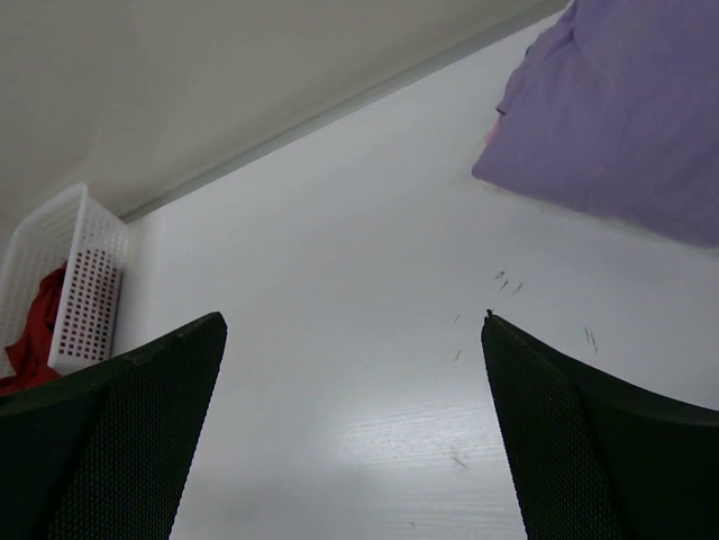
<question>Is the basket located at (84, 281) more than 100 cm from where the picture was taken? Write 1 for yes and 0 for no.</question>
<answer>0</answer>
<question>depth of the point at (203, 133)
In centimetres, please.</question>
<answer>About 67.9 cm.</answer>
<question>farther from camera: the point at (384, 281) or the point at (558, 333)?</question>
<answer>The point at (384, 281) is further.</answer>
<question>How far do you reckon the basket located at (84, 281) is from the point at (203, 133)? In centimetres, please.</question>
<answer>I'd say 30.1 cm.</answer>
